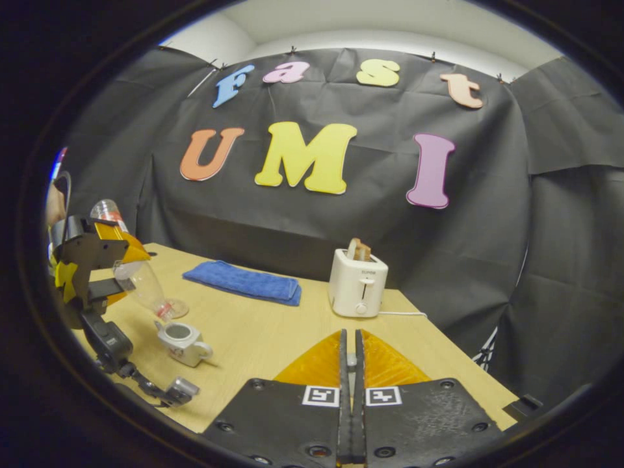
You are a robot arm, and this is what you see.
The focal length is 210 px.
Q: Checking: how far is the spot at <292, 244> from my camera right now, in centimeters?
A: approx. 74.3 cm
Q: How far away from the viewer does the spot at <467, 335> sit, in centimeters?
A: approx. 55.1 cm
Q: I want to know how far the spot at <181, 338> is from the camera. Measure in centimeters.
A: approx. 21.3 cm
Q: I'm wondering how far the spot at <415, 190> is from the spot at <181, 338>. Measure in centimeters.
A: approx. 71.9 cm
